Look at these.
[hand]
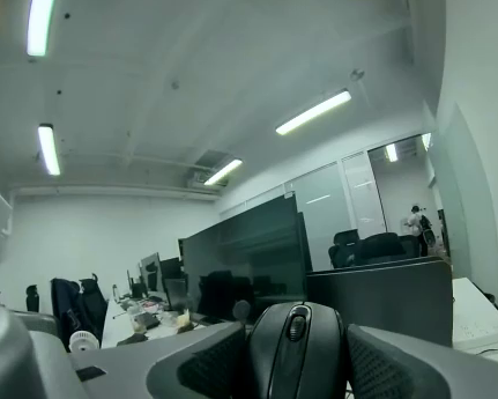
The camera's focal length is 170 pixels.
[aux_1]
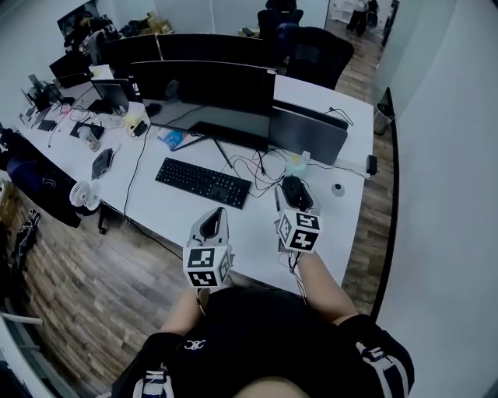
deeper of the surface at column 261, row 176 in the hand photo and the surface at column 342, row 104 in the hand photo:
the surface at column 261, row 176 in the hand photo
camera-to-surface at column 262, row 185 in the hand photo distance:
4.7 m
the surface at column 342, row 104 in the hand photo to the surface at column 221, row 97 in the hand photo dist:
2.4 m
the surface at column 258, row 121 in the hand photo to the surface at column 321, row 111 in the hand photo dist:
1.9 m
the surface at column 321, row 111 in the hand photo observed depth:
2.6 m
